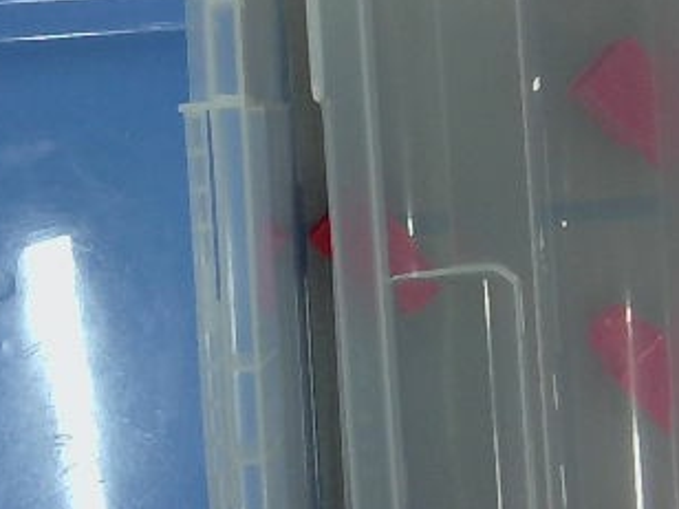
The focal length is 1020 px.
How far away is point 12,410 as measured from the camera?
0.468 meters

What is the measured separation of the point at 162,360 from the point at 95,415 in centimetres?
4.0

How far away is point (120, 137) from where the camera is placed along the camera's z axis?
1.502 ft

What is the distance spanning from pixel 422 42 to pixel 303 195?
0.285ft

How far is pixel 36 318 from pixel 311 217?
0.135 m

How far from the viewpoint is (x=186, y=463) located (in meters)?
0.475

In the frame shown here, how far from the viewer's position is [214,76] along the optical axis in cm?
29.3

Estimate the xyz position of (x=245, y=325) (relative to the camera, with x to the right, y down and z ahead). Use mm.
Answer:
(-28, 21, 302)

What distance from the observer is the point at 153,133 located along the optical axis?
1.504ft

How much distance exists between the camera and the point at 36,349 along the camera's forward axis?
46.6 cm

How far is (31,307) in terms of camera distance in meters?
0.464

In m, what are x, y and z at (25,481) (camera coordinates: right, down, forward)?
(-0.146, 0.106, 0.472)

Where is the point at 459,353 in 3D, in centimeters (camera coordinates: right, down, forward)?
(5.4, 4.5, 47.6)

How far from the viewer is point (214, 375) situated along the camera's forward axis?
304 millimetres

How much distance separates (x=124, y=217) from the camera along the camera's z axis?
46.2 centimetres
